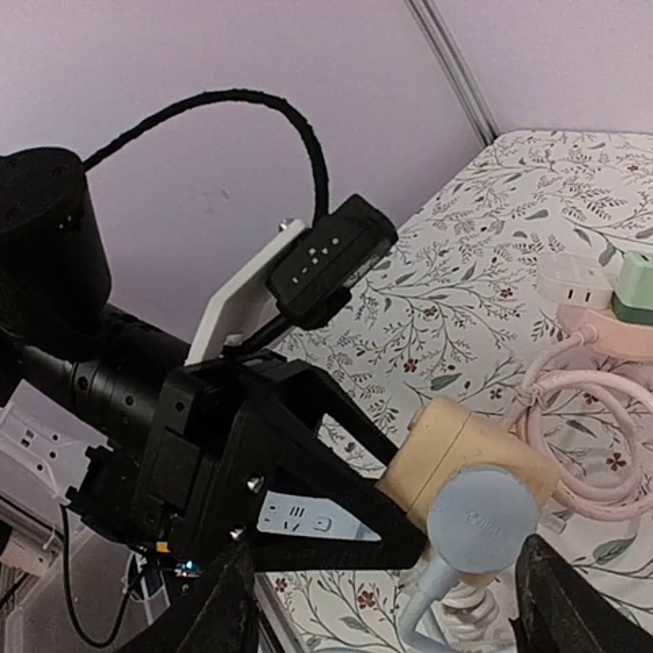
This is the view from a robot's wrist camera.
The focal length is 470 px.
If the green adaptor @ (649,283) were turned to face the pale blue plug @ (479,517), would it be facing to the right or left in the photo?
Left
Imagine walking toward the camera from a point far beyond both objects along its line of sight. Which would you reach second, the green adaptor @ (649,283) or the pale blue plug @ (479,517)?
The pale blue plug
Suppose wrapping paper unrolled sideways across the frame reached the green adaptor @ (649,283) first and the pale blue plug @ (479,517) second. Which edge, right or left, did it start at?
Right
